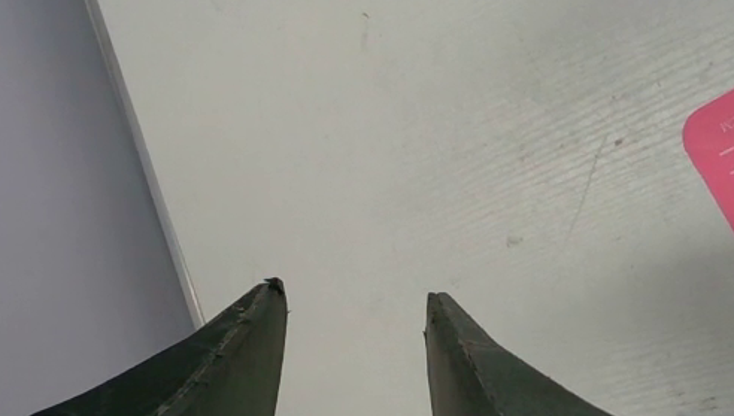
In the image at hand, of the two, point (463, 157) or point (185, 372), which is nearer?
point (185, 372)

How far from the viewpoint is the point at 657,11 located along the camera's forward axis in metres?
0.298

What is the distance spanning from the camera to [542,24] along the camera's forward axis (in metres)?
0.324

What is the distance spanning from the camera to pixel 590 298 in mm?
319

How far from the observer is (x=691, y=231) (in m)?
0.295

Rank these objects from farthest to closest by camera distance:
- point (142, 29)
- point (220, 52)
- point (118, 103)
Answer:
1. point (118, 103)
2. point (142, 29)
3. point (220, 52)

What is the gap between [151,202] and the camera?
19.70 inches

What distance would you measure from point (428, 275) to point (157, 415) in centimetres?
29.2

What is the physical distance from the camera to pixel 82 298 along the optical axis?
0.427 metres

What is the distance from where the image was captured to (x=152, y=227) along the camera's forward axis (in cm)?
49.3

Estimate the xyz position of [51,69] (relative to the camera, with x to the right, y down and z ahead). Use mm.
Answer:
(-233, -102, 480)

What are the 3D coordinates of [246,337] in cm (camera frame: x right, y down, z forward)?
(-2.1, 2.2, 11.0)

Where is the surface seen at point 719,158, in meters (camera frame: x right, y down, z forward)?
(0.159, -0.022, 0.288)

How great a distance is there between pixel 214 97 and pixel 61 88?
13.6 cm

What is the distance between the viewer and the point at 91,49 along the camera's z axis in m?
0.505

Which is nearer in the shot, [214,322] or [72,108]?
[214,322]

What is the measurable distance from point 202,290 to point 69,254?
0.091 meters

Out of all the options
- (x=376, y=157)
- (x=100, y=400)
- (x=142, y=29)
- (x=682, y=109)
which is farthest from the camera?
(x=142, y=29)

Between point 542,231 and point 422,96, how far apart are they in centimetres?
9.8

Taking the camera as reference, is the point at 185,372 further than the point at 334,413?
No

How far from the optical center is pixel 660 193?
0.301 metres

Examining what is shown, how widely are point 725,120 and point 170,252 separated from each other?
366 mm
